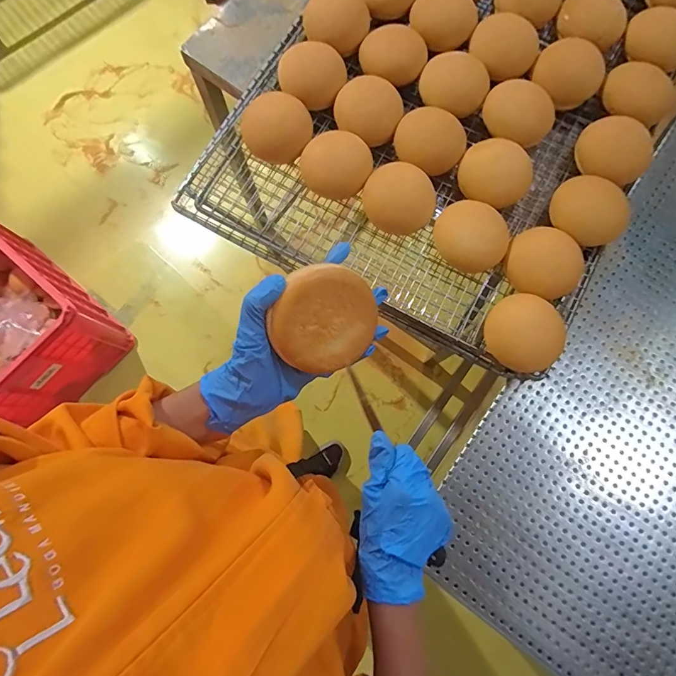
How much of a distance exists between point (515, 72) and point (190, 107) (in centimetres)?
146.3

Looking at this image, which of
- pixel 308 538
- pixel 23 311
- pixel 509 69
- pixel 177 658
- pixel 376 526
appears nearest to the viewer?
pixel 177 658

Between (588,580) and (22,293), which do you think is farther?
(22,293)

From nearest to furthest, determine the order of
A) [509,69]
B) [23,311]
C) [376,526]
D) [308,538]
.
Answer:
[308,538] → [376,526] → [509,69] → [23,311]

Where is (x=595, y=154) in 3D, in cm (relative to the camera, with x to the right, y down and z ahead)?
(36.4, -25.9, 57.5)

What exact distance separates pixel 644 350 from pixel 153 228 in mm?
1588

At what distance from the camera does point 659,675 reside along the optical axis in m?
0.48

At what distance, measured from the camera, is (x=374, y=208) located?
0.56 metres

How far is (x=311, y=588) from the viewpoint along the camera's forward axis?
0.755 ft

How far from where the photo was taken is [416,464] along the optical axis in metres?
0.35

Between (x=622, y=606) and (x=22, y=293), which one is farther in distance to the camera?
(x=22, y=293)

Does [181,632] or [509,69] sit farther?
[509,69]

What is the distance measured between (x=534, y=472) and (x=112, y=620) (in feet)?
1.63

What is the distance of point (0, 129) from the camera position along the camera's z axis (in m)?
1.56

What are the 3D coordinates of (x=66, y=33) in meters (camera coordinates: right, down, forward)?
(-1.147, -1.285, 1.722)

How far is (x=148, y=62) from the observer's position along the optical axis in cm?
170.3

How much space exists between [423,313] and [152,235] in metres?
1.38

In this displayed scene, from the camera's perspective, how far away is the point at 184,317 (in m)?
1.47

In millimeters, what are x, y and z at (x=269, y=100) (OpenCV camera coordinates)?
(-96, -332, 570)

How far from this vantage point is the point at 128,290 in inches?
60.32

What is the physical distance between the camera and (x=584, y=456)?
538 millimetres

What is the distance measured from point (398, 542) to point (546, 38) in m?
0.77

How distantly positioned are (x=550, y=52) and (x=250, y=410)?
2.112ft
